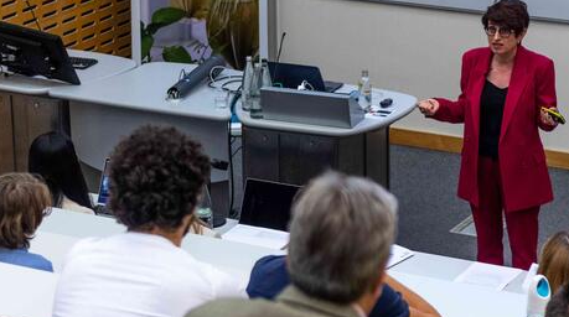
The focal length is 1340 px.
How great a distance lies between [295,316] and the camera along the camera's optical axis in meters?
1.92

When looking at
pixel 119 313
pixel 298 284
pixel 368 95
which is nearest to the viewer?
pixel 298 284

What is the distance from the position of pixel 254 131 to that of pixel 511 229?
129 centimetres

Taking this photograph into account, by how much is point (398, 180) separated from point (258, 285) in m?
4.75

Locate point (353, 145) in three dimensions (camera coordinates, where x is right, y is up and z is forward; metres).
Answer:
(0.32, 0.06, 6.13)

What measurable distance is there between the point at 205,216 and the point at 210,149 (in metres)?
1.44

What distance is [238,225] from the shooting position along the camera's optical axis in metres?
5.07

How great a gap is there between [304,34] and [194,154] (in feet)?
18.5

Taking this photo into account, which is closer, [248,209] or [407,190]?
[248,209]

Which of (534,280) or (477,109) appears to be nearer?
(534,280)

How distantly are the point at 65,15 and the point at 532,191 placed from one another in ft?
11.8

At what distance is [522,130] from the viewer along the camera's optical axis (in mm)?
5498

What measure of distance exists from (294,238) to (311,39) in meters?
6.44

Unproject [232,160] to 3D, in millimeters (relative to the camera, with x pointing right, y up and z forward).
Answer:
(-268, -10, 6910)

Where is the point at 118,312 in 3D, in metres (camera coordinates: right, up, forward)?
(-0.33, -0.31, 2.69)

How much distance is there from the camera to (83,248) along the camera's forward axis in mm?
2745

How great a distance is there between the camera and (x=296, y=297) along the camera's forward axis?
193 centimetres

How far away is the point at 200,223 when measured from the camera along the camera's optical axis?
4.94 metres

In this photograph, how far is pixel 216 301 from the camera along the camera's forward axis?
6.74 ft

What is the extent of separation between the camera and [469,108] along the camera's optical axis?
18.3 feet

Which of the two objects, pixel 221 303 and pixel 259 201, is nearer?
pixel 221 303

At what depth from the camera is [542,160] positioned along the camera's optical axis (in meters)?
5.58

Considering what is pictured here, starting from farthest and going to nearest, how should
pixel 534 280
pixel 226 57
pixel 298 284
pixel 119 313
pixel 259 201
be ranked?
pixel 226 57, pixel 259 201, pixel 534 280, pixel 119 313, pixel 298 284
